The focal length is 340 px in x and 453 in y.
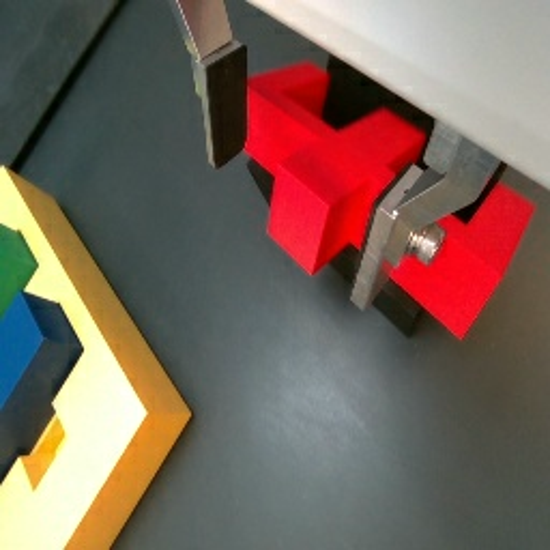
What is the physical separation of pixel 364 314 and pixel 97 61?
1.158 ft

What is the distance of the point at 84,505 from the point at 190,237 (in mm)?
156

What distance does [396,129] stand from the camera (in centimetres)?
19.7

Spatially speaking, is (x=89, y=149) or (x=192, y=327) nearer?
(x=192, y=327)

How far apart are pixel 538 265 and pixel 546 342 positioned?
34 mm

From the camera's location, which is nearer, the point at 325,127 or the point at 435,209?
the point at 435,209

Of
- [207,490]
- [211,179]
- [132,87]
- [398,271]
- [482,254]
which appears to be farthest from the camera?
[132,87]

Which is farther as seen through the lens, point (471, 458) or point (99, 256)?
point (99, 256)

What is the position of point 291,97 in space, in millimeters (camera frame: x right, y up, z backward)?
(14, 85, -211)

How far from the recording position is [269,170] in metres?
0.206

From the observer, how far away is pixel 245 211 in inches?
10.45

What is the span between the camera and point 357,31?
0.070 metres

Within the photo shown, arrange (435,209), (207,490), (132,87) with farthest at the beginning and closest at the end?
(132,87), (207,490), (435,209)

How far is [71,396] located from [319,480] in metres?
0.161

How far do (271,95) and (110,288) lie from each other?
0.184m

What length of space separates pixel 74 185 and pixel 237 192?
0.183 meters

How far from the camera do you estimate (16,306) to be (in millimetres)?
207

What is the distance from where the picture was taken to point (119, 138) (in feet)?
1.083

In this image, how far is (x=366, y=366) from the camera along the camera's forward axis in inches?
8.36

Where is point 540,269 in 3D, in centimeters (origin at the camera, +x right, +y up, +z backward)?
(15.8, 0.3, -19.3)

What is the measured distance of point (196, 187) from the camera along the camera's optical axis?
0.286 m

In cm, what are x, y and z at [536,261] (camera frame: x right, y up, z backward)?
(15.7, 0.7, -19.5)

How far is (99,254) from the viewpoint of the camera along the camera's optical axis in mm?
305
